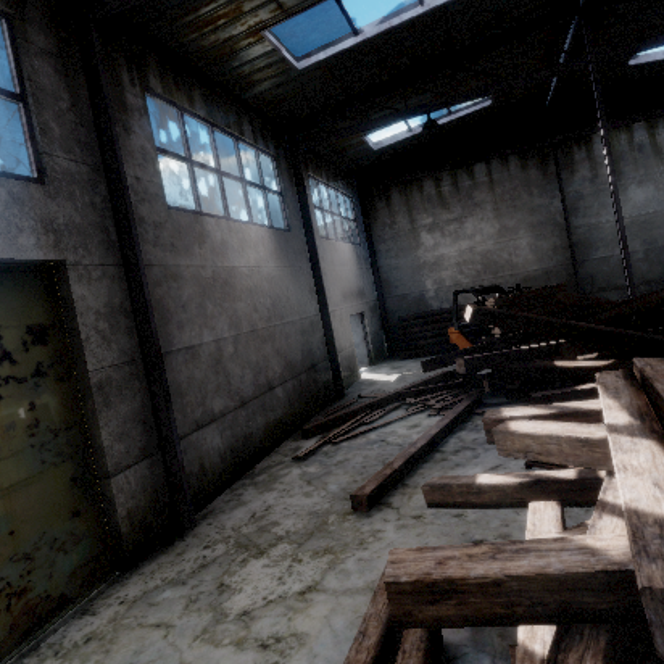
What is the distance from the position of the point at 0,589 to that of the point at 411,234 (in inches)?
757

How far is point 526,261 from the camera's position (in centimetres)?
2072

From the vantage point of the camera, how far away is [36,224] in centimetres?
593

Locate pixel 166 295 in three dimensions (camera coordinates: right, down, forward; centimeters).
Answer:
(-258, -58, 808)

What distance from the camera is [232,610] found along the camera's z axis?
5.19 metres

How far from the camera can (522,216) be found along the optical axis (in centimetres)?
2055

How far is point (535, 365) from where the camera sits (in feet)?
30.9

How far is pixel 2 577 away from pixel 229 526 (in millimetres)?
2784

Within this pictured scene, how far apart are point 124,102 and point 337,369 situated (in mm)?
9134

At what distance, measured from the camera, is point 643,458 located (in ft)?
7.66

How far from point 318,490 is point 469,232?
15934mm

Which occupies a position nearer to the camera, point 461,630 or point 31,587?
point 461,630

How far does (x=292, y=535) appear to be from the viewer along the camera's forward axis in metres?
6.59

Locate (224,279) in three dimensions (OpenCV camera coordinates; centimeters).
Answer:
(-206, -102, 991)

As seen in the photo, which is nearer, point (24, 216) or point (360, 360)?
point (24, 216)

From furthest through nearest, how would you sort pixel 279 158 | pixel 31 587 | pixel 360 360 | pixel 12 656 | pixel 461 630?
pixel 360 360 > pixel 279 158 > pixel 31 587 > pixel 12 656 > pixel 461 630

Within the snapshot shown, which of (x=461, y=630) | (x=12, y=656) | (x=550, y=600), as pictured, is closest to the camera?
(x=550, y=600)

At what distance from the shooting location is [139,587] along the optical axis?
6035 mm

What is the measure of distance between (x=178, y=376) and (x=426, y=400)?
6595 mm

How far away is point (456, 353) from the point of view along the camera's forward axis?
11.1 meters

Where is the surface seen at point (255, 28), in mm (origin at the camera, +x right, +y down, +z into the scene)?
(-1424, -5675, 9441)

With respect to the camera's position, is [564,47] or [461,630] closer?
[461,630]

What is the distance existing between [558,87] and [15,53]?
17.6m
